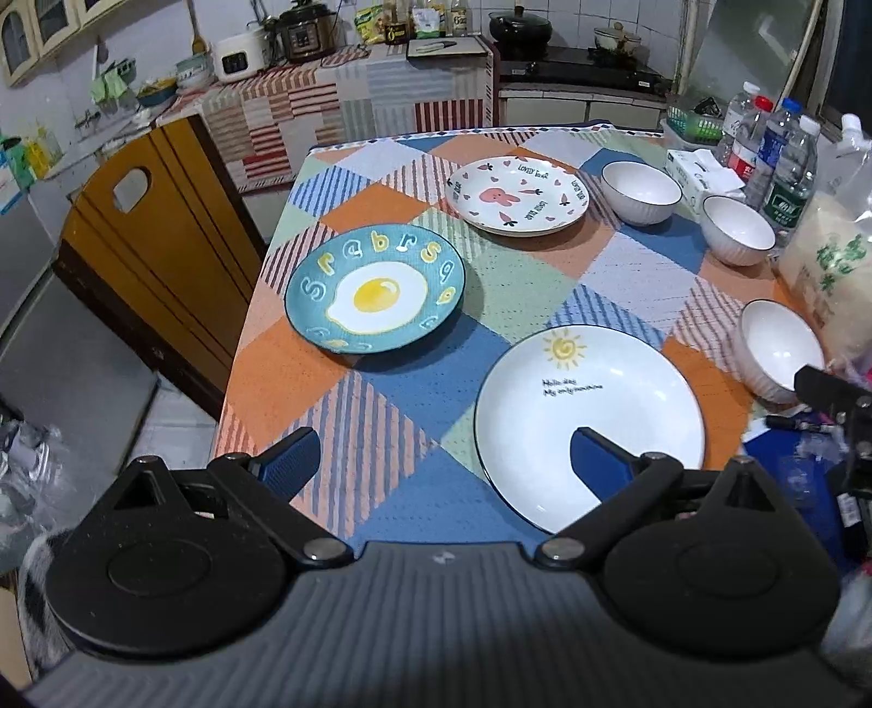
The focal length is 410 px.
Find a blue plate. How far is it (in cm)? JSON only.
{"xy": [380, 286], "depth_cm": 45.7}
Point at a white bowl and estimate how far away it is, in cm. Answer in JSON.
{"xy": [643, 185], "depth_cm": 51.7}
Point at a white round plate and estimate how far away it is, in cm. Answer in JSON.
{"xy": [564, 379], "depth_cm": 36.3}
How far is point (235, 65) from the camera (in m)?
1.19
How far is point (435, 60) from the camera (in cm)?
115.7
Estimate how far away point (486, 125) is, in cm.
137.0
